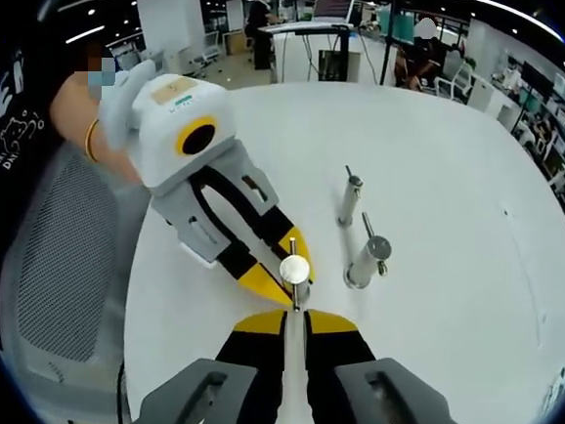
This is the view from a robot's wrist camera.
Give me the direct distance from the table @ column 428, row 186 to the spot at column 117, row 213. 47.1cm
Judging from the image, how far is the spot at column 203, row 134 from the spot at column 209, row 68? 491.2cm
How far does the camera sit from the table @ column 428, row 186? 24.8cm
For this image, determine the depth of the spot at column 377, row 77. 157.7cm
which is nearer, the spot at column 203, row 134 or the spot at column 320, row 332 The spot at column 320, row 332
